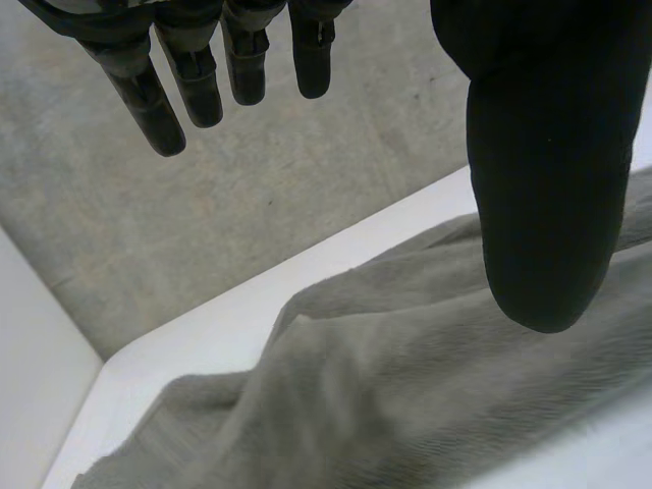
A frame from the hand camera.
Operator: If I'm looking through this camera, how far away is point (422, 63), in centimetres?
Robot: 67.5 centimetres
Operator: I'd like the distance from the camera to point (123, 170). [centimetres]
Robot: 59.3 centimetres
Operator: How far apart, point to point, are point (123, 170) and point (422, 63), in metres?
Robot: 0.512 metres
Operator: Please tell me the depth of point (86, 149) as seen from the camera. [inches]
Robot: 22.6 inches
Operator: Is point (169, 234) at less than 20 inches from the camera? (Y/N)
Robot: N
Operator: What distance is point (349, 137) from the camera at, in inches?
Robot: 26.4 inches
